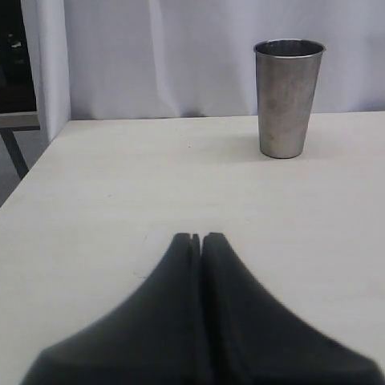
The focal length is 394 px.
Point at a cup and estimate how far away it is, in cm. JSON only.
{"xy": [287, 95], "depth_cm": 49.5}
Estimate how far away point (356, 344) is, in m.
0.302
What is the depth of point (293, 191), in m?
0.482
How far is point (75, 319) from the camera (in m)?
0.334
